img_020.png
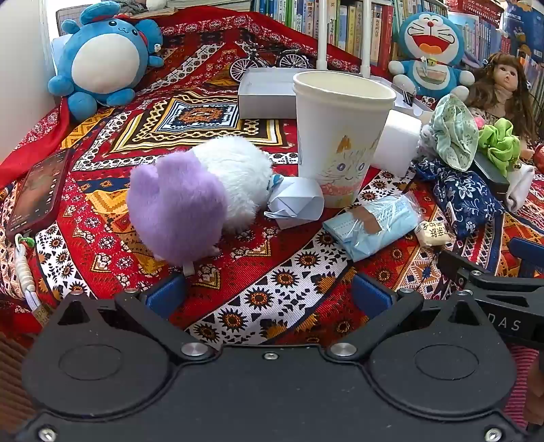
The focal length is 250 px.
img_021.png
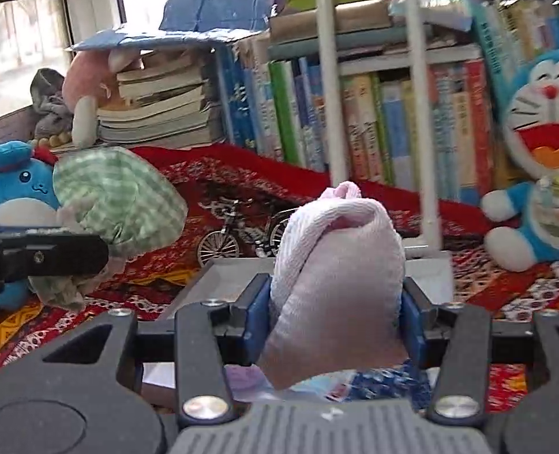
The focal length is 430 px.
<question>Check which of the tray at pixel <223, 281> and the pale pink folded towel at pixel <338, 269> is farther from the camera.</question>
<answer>the tray</answer>
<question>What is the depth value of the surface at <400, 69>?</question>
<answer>51.3 centimeters</answer>
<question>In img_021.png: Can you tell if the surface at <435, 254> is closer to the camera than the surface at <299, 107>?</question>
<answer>yes</answer>
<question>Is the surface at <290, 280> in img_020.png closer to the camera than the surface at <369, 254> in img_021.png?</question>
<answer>no</answer>
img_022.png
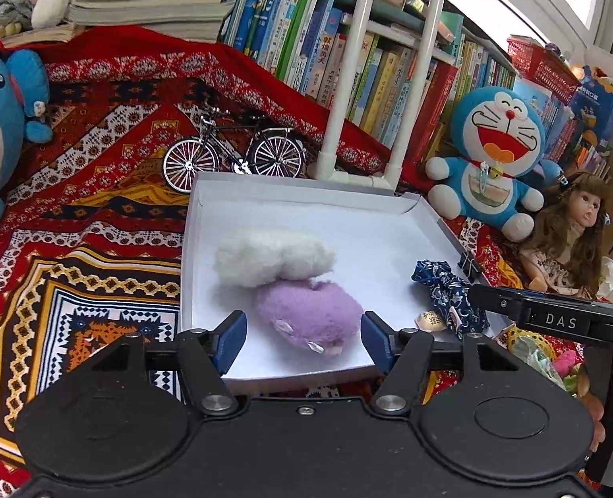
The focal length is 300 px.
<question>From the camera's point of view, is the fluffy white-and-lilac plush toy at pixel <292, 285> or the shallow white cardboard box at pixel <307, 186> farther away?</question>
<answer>the shallow white cardboard box</answer>
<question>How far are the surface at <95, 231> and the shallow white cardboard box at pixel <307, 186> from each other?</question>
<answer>23.5 centimeters</answer>
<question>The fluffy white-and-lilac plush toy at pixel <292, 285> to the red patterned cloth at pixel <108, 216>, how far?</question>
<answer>19.2 centimeters</answer>
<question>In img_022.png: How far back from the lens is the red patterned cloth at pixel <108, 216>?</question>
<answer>24.0 centimeters</answer>
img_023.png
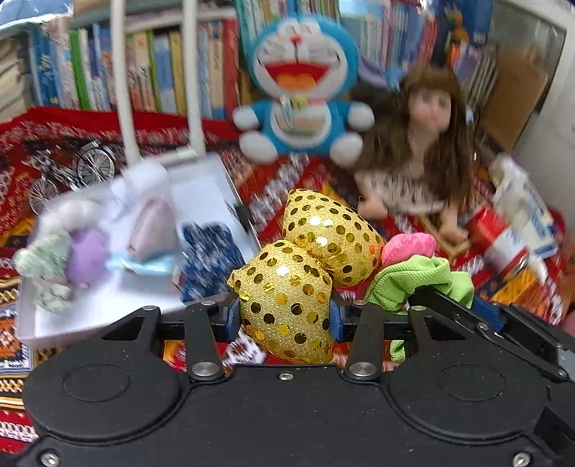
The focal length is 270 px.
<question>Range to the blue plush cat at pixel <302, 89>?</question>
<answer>35.3 centimeters</answer>
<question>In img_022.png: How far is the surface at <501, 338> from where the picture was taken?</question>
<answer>23.0 centimeters</answer>
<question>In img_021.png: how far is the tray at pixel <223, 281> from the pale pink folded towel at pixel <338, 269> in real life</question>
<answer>44.8 centimeters</answer>
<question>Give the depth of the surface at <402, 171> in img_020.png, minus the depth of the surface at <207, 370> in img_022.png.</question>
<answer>16.0 centimeters</answer>
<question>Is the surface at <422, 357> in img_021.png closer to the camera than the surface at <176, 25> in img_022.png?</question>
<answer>yes</answer>
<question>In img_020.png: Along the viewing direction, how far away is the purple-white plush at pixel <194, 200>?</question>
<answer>13.2 centimeters</answer>
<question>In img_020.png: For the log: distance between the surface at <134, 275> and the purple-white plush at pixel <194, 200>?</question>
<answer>7.3 centimeters</answer>
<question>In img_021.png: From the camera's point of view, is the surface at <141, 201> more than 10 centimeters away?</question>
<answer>yes</answer>
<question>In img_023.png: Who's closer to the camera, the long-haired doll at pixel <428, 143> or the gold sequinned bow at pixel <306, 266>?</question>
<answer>the gold sequinned bow</answer>
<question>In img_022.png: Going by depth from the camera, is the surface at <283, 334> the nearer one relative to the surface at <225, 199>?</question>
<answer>yes</answer>
